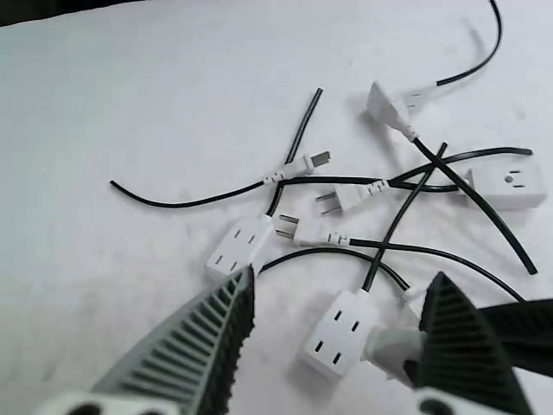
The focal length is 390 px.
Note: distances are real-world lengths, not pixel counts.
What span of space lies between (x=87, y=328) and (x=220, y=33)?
0.24m

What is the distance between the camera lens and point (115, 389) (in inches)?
3.19

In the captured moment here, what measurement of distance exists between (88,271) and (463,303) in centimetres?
22.7

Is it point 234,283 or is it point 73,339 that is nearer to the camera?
point 234,283

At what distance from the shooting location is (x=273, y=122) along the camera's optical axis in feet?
0.95

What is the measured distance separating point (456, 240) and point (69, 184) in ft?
0.87

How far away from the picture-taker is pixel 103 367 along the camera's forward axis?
0.760ft

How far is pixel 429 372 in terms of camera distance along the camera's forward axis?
89mm

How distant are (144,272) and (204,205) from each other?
2.29 inches

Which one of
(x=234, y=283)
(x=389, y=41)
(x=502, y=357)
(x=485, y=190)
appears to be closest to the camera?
(x=502, y=357)

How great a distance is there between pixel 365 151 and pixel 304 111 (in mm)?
54

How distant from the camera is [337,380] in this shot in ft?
0.71

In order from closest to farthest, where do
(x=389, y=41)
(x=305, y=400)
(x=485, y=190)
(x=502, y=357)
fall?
(x=502, y=357)
(x=305, y=400)
(x=485, y=190)
(x=389, y=41)

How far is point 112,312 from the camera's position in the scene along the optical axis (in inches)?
9.61

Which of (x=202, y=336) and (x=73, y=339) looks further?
(x=73, y=339)

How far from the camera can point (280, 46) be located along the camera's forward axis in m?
0.31

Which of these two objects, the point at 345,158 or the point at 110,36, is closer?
the point at 345,158

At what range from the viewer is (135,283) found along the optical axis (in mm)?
251

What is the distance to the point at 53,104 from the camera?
1.008 ft

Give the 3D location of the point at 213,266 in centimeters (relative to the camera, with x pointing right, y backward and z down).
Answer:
(-3.3, -23.8, 3.9)

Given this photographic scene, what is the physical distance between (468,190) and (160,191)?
20.4 cm

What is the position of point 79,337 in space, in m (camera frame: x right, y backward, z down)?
(-0.114, -0.239, 0.082)

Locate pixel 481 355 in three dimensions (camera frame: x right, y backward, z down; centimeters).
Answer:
(4.8, -8.9, 3.4)
